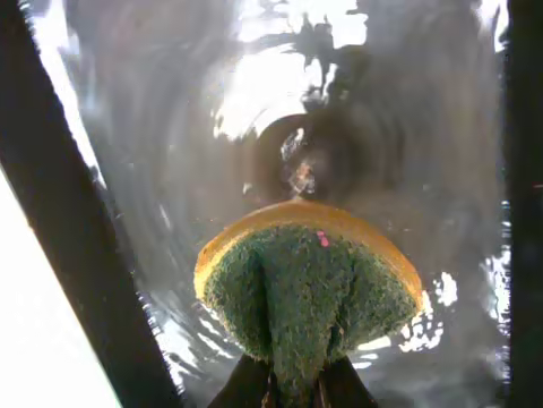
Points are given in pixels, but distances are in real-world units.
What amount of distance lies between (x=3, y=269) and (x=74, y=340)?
0.053 meters

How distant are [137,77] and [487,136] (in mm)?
142

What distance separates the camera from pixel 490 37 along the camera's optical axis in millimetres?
128

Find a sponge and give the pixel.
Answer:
(308,288)

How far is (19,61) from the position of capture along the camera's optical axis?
145 millimetres

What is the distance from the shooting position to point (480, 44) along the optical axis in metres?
0.129

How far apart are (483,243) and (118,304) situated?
0.557 feet

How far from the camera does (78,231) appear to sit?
16.2cm

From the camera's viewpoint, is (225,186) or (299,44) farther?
(225,186)

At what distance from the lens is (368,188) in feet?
0.507

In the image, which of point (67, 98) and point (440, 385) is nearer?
point (67, 98)

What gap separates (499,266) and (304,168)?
0.099 m

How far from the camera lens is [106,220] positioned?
17.6 centimetres

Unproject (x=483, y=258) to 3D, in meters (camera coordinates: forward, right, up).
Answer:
(0.159, 0.095, -0.025)

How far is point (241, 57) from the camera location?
0.143 m

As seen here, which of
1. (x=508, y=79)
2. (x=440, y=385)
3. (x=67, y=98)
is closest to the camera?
(x=508, y=79)

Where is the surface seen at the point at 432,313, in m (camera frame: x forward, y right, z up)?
(0.172, 0.078, -0.053)

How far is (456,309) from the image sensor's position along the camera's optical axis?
170 mm
